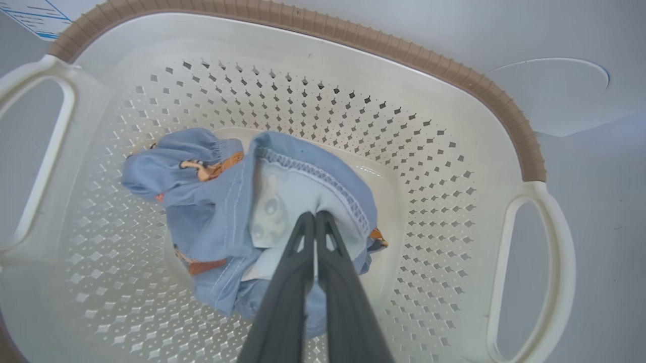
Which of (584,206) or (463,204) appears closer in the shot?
(463,204)

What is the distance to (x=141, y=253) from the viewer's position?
0.20 meters

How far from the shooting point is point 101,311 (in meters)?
0.16

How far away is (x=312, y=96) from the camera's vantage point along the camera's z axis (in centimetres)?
19.4

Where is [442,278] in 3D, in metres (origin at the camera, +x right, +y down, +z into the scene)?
(0.090, 0.077, 0.187)

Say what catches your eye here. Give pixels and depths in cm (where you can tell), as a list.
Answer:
- basket (312, 31): 14.5 cm
- clothes (221, 201)

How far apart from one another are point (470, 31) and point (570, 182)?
280 millimetres

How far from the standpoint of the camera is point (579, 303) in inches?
10.78

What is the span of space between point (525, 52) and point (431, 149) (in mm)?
88

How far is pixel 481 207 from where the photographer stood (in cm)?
16.5

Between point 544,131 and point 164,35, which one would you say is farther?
point 544,131

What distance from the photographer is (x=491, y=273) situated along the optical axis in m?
0.15

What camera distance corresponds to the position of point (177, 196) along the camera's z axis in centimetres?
16.3

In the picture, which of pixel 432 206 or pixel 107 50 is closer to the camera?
pixel 107 50

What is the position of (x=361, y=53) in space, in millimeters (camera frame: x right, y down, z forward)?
(24, -74, 150)

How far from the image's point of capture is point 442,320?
0.572 feet

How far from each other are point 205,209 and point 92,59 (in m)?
0.11

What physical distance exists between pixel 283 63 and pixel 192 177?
0.10m
